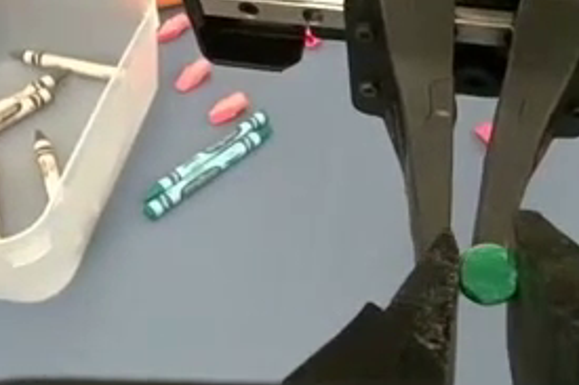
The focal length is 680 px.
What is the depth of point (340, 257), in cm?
36.7
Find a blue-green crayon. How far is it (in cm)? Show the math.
Position in the image: (207, 169)
Edges: (146, 216), (267, 128)
Size in pixels = sqrt((267 - 146)^2 + (216 - 128)^2) = 150 px
Real size ≈ 8.8 cm
Depth = focal length * real size / size in pixels = 680 * 8.8 / 150 = 39.9 cm
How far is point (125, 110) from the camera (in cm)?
37.4
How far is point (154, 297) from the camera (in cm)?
34.0
